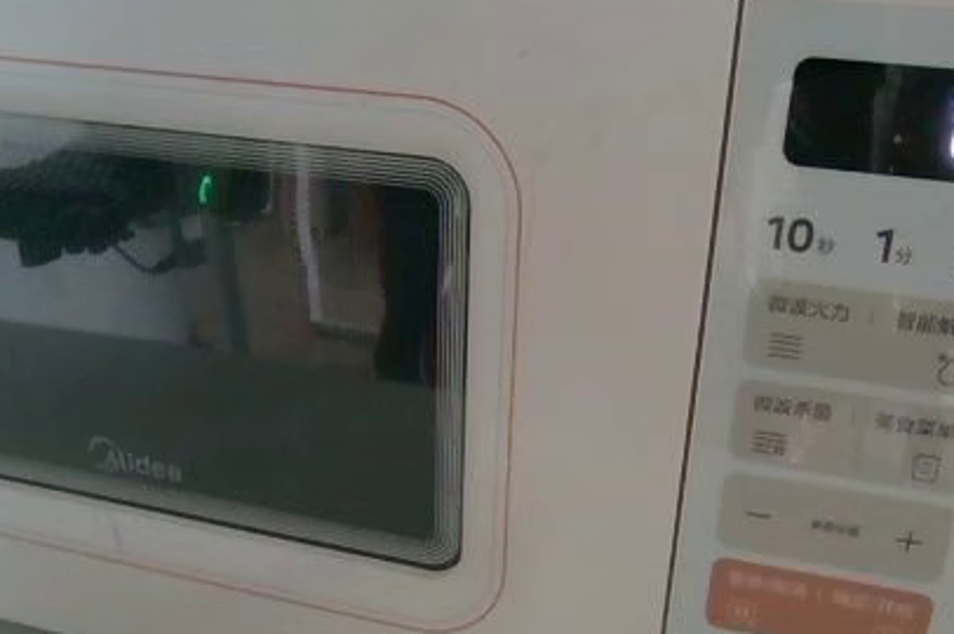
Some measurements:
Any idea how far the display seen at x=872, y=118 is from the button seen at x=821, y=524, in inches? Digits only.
4.0
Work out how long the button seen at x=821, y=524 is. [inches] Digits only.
2.3
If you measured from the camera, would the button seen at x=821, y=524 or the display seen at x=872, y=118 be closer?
display
